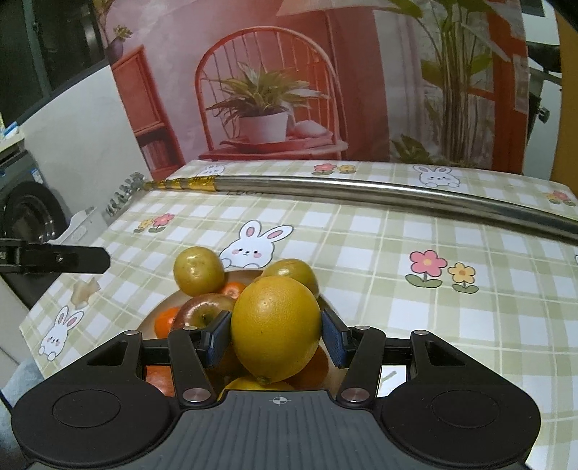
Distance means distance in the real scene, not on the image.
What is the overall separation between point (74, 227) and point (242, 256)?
1159mm

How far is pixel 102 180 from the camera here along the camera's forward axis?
119.0 cm

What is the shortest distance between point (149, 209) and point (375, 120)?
563 millimetres

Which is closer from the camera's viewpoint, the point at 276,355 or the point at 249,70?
the point at 276,355

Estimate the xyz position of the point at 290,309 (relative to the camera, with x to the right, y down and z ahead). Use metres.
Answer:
(0.001, 0.032, 0.113)

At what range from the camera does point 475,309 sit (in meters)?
0.200

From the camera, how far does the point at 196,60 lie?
0.622 m

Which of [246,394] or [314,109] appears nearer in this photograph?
[246,394]

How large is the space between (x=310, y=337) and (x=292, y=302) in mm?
18

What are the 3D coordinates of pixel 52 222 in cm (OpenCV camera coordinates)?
(-127.2, -9.5, 104.9)

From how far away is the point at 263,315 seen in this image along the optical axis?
110 millimetres

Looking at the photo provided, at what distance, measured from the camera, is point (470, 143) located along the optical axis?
0.541 m

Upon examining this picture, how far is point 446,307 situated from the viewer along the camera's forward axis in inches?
8.35

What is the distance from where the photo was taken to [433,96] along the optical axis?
51.7cm

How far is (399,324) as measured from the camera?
0.212m

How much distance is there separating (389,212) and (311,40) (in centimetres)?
47.7

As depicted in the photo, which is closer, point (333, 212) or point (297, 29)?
point (333, 212)

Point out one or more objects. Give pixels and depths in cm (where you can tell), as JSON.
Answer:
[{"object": "bare tabletop", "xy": [451, 318], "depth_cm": 20.0}, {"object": "reddish apple", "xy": [202, 307]}]
